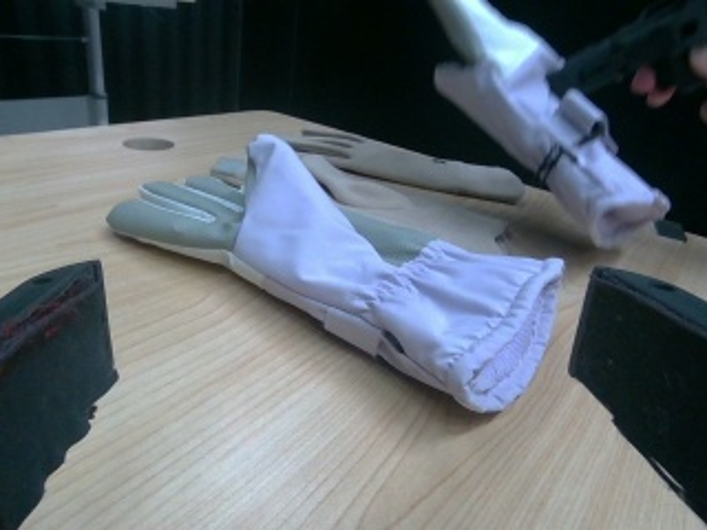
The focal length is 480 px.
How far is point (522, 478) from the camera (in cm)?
16.3
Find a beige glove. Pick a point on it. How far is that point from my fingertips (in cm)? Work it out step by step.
Where the fingertips would meet: pixel (337, 297), depth ≈ 11.4 cm
Beige glove: pixel (365, 157), depth ≈ 46.4 cm
Ahead = object depth - fingertip depth = 46.4 - 11.4 = 35.0 cm
Right of the fingertips ≈ 5.7 cm
Down from the fingertips ≈ -11.1 cm
Total distance = √(ahead² + right² + down²) = √(35.0² + 5.7² + (-11.1)²) = 37.2 cm
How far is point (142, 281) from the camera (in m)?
0.250
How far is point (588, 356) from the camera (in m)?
0.090
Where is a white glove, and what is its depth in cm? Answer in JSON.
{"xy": [447, 312], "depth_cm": 19.5}
